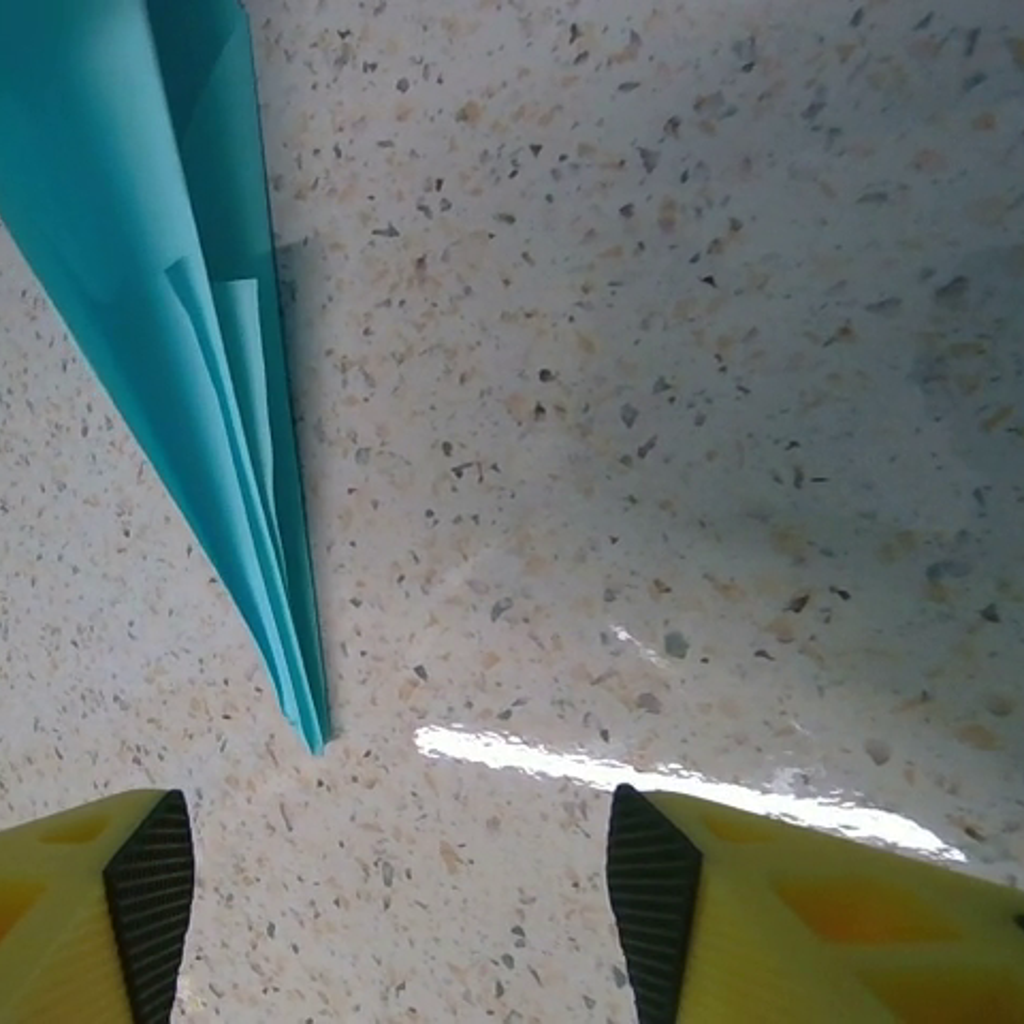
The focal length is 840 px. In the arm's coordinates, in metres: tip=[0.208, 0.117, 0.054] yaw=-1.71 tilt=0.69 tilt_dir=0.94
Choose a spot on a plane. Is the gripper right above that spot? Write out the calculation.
Plane: pixel (263, 534)
Spot straight below the gripper: (581, 701)
Gap right in the image ≈ -0.057 m
Gap up in the image ≈ 0.023 m
Image right, in the arm's axes = (cos(yaw), sin(yaw)) = (cos(-1.71), sin(-1.71)) = (-0.139, -0.990)
Image up, in the arm's axes = (-sin(yaw), cos(yaw)) = (0.990, -0.139)
Move = gap right × image right + gap up × image up = -0.057 × (-0.139, -0.990) + 0.023 × (0.990, -0.139) = (0.031, 0.053) m
Target = tip + move = (0.208, 0.117) + (0.031, 0.053) = (0.239, 0.170) m
Distance to move = √(0.031² + 0.053²) = 0.061 m
Lined up (within 0.02 m)? 0.061 ≥ 0.02, so no
